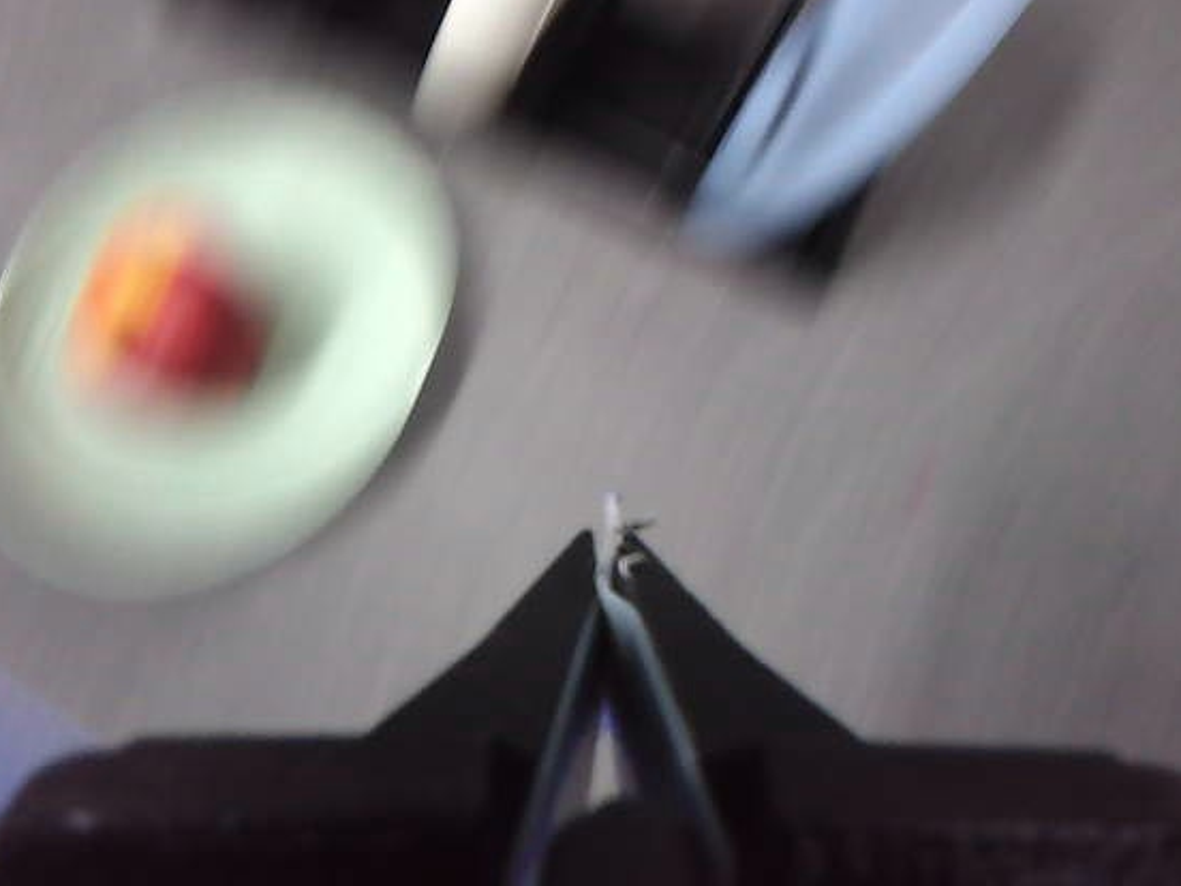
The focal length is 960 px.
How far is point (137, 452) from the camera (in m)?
0.413
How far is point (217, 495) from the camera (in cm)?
40.4
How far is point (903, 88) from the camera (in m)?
0.327
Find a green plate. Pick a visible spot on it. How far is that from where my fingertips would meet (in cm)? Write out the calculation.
Where the fingertips would meet: at (608, 555), depth ≈ 13.4 cm
Green plate: at (118, 501), depth ≈ 40.1 cm
Ahead = object depth − fingertip depth = 40.1 − 13.4 = 26.7 cm
Right of the fingertips ≈ -20.3 cm
Down from the fingertips ≈ 2.9 cm
Distance = √(ahead² + right² + down²) = √(26.7² + (-20.3)² + 2.9²) = 33.7 cm
